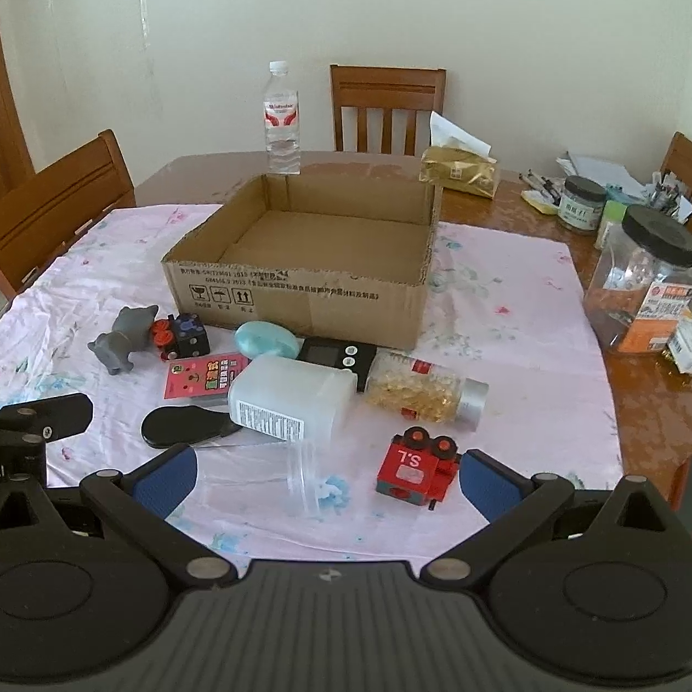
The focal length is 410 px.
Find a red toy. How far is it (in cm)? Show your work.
Position in the image: (418, 465)
Endpoints: (407, 502), (430, 435)
Size in the image = √((430 - 407)² + (502 - 435)²) = 71 px
Actual size ≈ 5.0 cm
Depth = focal length × actual size / size in the image = 410 × 5.0 / 71 = 28.9 cm
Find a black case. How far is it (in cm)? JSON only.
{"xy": [187, 426], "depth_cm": 31.5}
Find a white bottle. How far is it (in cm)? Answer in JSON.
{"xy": [291, 399], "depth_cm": 28.8}
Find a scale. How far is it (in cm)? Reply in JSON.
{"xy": [338, 355], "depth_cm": 37.0}
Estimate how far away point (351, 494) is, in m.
0.283
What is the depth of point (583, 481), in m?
0.271
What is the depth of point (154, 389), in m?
0.358
